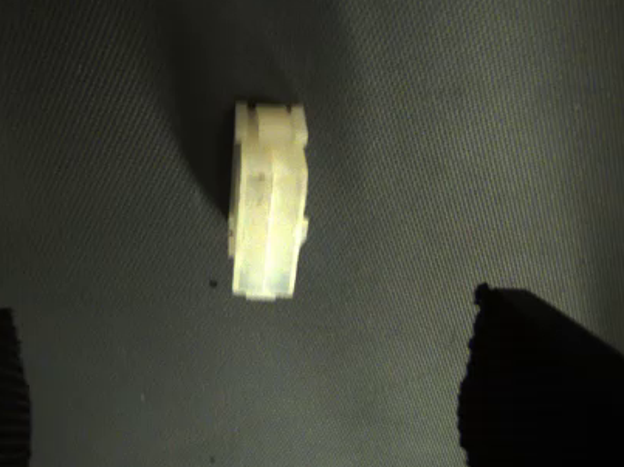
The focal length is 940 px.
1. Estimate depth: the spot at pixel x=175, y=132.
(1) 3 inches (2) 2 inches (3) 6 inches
3
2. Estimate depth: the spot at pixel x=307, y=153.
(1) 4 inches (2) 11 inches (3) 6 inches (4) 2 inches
3
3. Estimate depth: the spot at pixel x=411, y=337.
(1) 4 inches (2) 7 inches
2
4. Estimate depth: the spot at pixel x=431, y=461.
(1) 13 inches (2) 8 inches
2
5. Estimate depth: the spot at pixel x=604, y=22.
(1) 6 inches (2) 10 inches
1
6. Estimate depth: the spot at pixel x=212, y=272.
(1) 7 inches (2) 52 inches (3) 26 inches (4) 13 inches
1
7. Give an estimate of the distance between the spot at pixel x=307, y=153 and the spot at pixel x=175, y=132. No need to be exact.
1 inch
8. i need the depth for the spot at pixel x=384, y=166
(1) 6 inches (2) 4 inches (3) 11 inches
1
